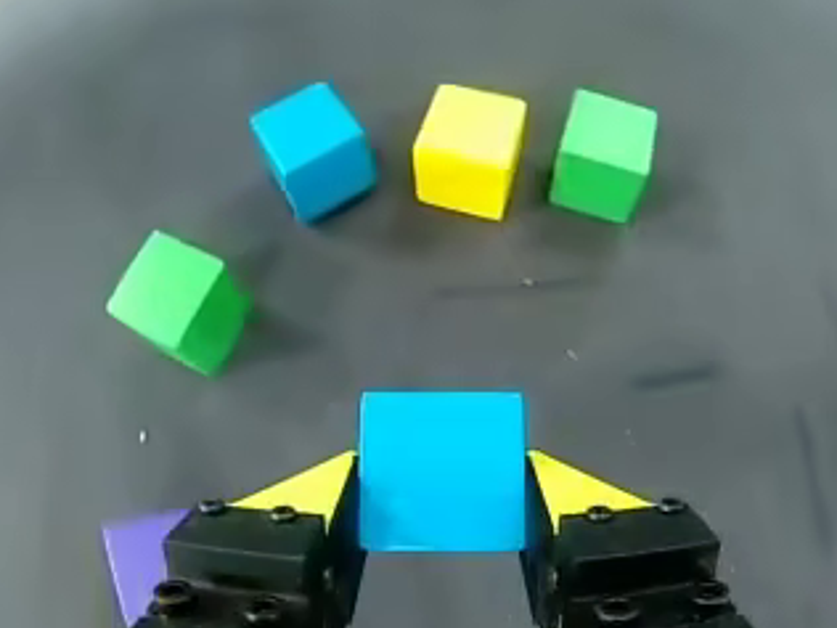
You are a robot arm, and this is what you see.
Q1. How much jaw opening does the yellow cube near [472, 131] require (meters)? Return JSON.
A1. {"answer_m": 0.032}

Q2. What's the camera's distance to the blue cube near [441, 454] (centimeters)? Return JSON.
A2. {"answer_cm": 9.7}

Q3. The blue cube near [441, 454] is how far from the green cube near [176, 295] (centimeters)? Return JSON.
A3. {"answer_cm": 9.5}

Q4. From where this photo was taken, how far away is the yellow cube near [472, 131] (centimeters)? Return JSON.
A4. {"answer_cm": 17.4}

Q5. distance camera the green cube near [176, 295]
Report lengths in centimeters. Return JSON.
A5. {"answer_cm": 14.5}

